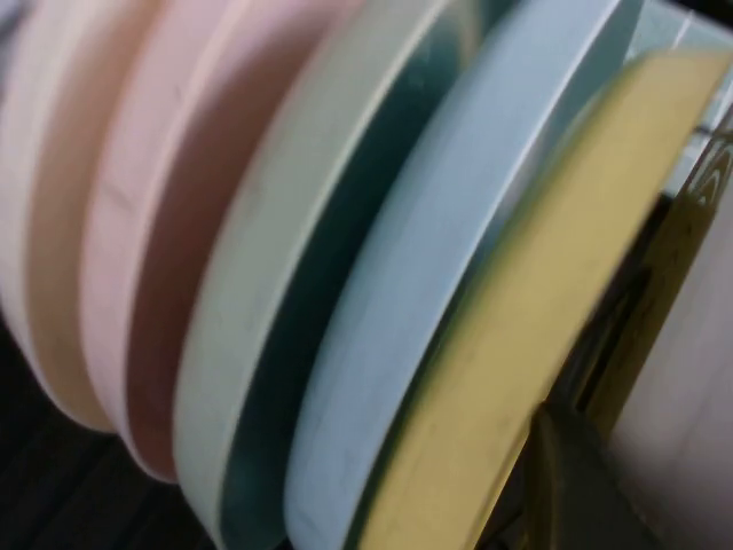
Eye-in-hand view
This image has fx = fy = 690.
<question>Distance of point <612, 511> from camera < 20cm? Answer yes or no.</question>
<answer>yes</answer>
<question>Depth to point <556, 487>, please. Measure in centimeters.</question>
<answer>Roughly 8.7cm from the viewpoint.</answer>
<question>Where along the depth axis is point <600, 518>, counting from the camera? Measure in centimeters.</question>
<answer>Maybe 8.0cm.</answer>
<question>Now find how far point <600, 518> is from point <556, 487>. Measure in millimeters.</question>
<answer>8mm</answer>
